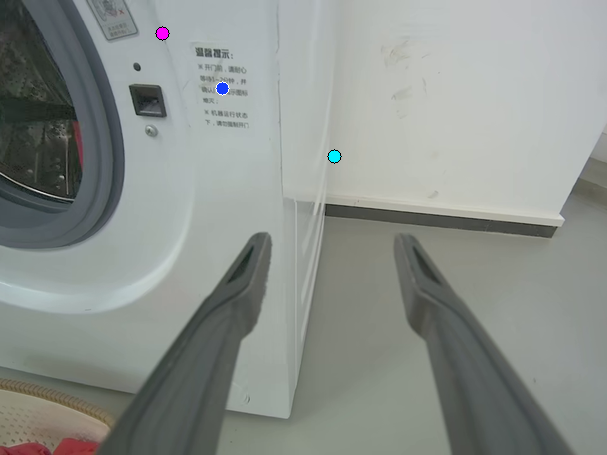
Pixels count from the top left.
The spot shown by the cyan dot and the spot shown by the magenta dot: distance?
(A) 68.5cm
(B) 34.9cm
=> (A)
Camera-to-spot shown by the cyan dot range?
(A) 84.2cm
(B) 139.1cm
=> (A)
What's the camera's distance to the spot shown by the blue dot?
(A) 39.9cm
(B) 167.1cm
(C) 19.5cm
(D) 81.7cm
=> (C)
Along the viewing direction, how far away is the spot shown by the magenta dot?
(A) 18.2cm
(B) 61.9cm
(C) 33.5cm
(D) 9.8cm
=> (A)
